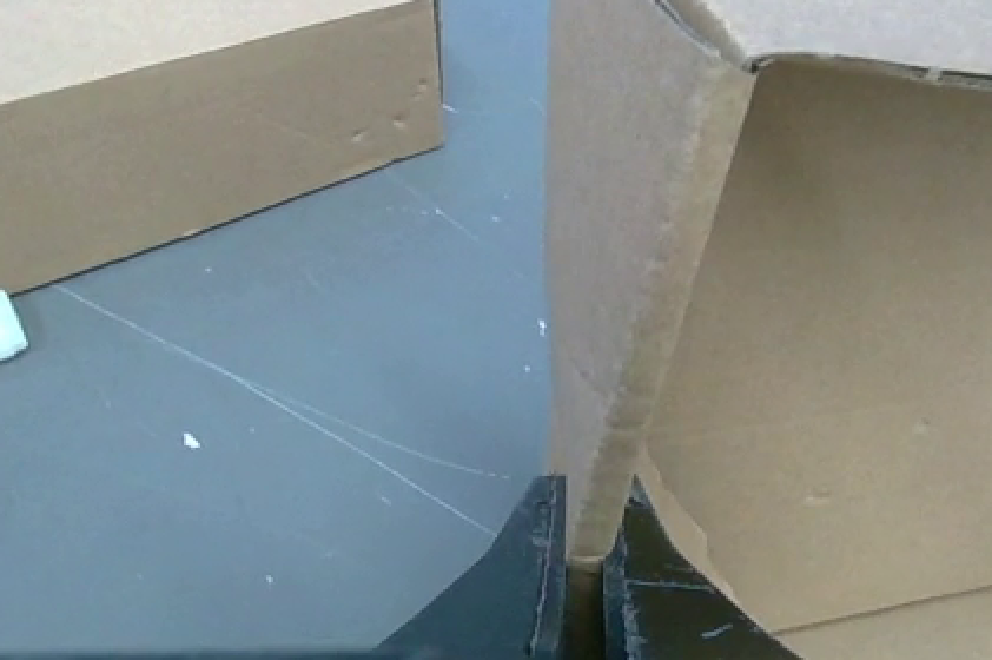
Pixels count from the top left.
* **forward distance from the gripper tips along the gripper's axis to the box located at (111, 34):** 177 mm
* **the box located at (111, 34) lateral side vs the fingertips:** left
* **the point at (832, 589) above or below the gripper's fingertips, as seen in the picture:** below
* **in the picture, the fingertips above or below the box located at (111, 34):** below
